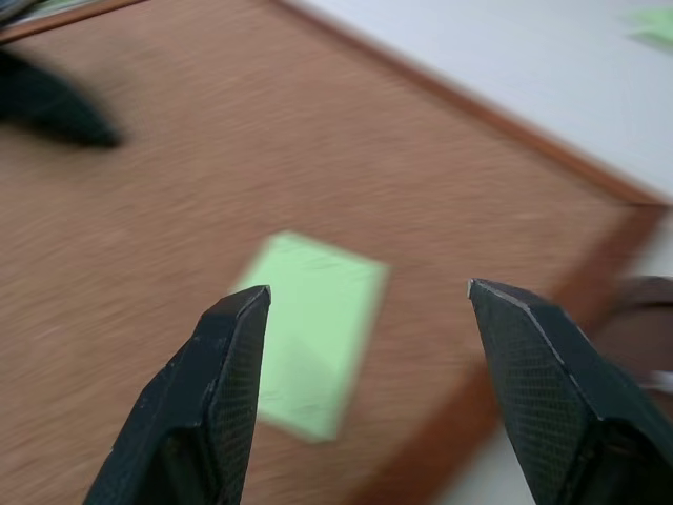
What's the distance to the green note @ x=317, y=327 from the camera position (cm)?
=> 15.6 cm
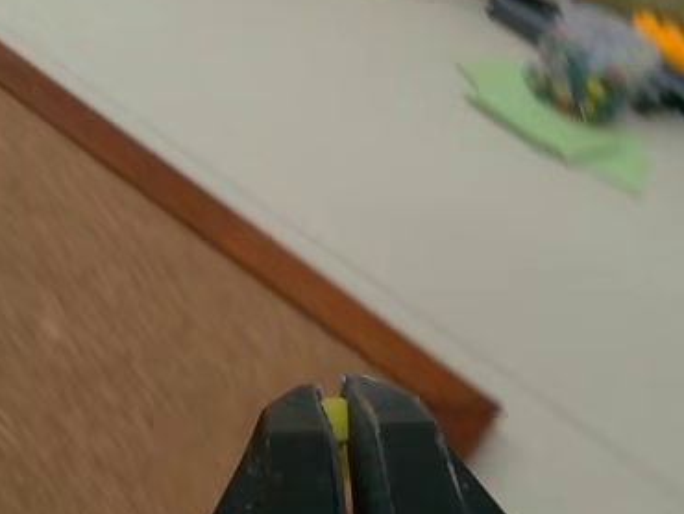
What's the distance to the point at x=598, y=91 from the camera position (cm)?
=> 44.7 cm
